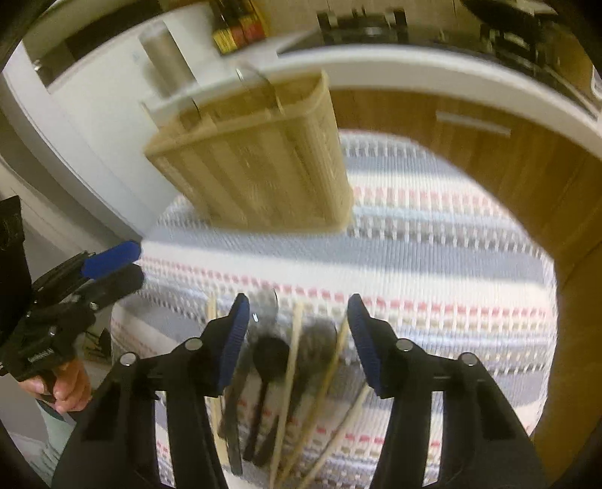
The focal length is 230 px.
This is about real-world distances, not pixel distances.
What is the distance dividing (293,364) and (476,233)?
22.5cm

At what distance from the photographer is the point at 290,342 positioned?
0.661 feet

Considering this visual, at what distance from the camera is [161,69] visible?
0.35m

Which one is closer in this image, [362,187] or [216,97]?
[216,97]

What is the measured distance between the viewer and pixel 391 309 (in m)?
0.19

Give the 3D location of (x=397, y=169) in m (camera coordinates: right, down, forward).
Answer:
(0.121, -0.094, 0.259)

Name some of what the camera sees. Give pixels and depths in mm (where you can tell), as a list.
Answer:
- canister [166,56]
- striped mat [433,263]: 194 mm
- black spoon [269,357]: 194 mm

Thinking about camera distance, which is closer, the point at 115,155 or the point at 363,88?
the point at 363,88

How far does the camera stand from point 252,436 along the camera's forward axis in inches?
6.35

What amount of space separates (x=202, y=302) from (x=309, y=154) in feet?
0.66

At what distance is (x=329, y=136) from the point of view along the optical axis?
164 millimetres

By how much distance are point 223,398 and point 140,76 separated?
698mm

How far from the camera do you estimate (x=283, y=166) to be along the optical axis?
172mm

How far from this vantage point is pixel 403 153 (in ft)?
0.87

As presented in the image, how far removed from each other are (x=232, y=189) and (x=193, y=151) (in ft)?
0.18

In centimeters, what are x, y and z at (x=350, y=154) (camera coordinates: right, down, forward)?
(7.0, -12.3, 29.4)

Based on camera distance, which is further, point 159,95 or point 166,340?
point 159,95

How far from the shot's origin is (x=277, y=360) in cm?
19.2
